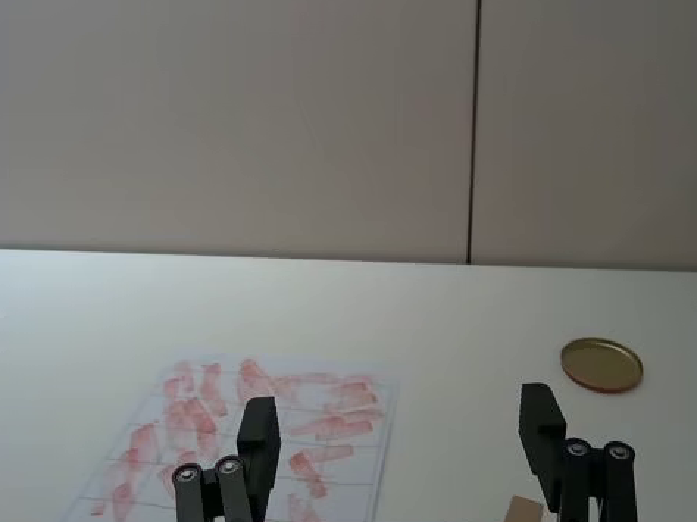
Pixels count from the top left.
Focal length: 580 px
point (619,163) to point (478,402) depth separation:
8.9 centimetres.
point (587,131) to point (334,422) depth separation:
8.7 centimetres.
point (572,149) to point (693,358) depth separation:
7.1 centimetres.
